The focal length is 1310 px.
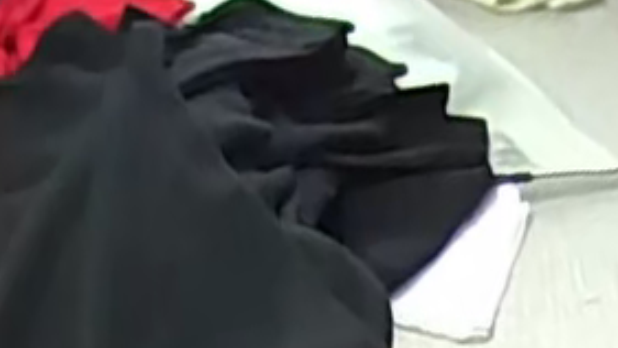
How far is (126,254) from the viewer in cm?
50.9

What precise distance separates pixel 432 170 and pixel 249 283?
12.00 inches

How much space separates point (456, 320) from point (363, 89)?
209 millimetres

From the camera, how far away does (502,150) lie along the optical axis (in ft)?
2.911

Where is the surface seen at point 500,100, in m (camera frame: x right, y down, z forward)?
(0.142, -0.054, 0.967)

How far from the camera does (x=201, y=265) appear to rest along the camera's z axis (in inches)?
20.66

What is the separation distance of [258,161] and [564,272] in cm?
20.6

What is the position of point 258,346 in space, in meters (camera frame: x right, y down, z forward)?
(-0.018, 0.063, 0.487)

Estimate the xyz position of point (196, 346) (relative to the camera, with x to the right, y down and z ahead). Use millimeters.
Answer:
(-40, 62, 478)

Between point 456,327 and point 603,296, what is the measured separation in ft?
0.341

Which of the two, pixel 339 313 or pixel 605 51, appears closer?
pixel 339 313

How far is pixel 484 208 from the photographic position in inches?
31.81

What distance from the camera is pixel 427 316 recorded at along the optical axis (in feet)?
2.284

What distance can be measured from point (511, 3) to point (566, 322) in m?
0.536

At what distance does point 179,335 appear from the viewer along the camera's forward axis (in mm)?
480

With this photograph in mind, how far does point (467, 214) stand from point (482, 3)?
0.442m

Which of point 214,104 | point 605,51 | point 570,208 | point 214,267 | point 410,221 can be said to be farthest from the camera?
point 605,51

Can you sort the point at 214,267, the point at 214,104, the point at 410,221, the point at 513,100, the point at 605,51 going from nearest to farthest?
the point at 214,267, the point at 214,104, the point at 410,221, the point at 513,100, the point at 605,51

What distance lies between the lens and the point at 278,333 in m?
0.501

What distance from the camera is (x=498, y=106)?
37.44 inches

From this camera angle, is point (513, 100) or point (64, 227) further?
point (513, 100)

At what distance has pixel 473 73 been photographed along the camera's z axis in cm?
100.4

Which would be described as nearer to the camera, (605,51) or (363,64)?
(363,64)
